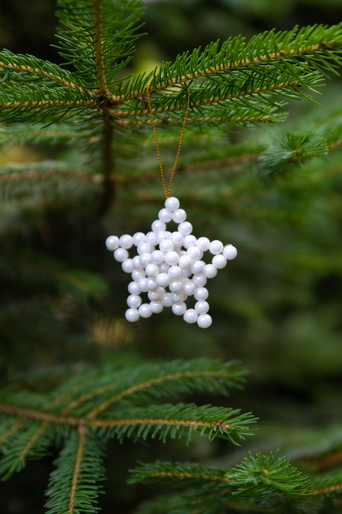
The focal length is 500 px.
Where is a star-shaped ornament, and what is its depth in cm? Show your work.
Location: (170, 267)
Opposite edges: (152, 223), (201, 328)
Size in the image = sqrt((201 - 152)^2 + (328 - 223)^2) = 116 px
Physical size: about 6.4 cm
Depth = focal length * physical size / size in the image = 500 * 6.4 / 116 = 27.6 cm
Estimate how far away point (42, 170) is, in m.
0.317
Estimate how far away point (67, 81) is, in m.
0.232
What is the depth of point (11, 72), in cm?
22.4
